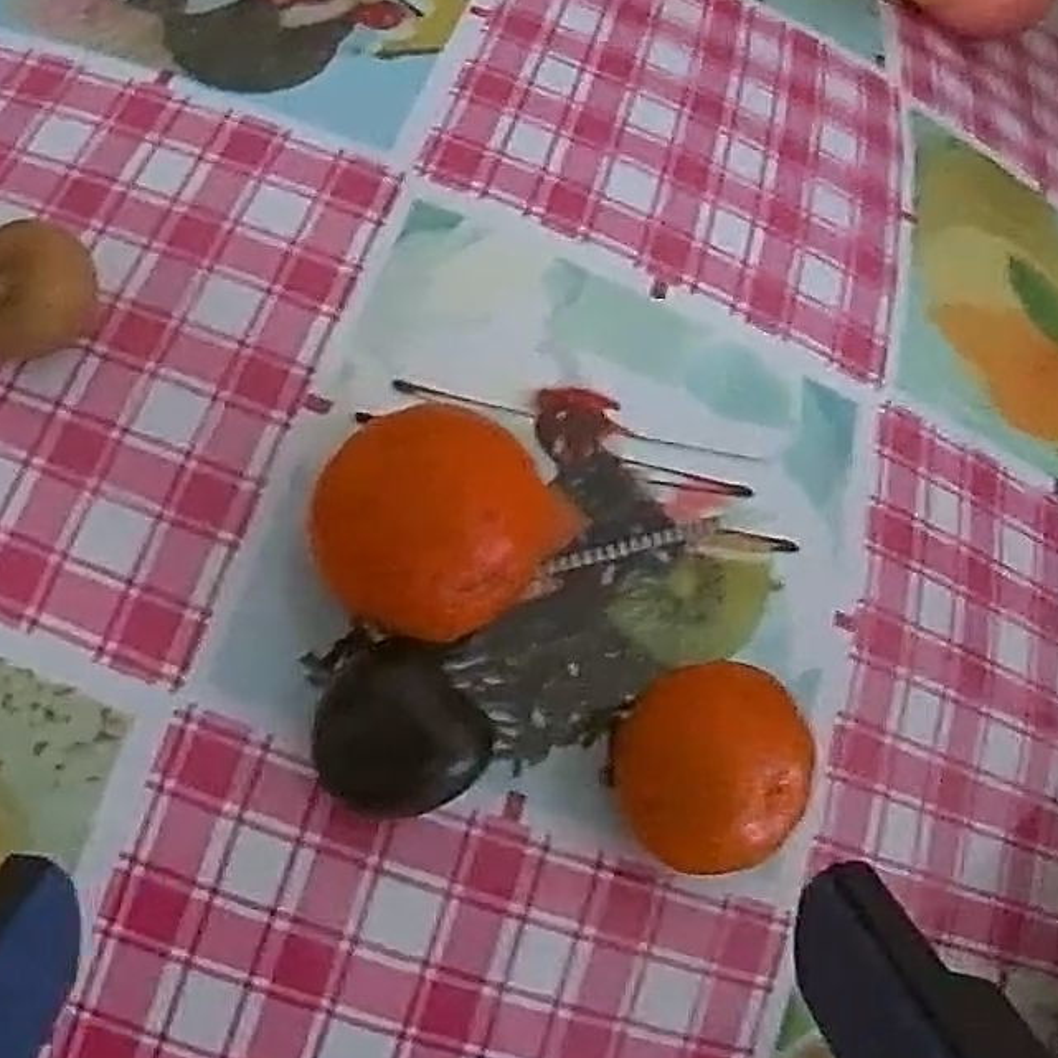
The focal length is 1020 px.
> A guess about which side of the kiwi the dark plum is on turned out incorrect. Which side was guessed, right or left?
Left
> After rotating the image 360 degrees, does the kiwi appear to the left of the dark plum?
Yes
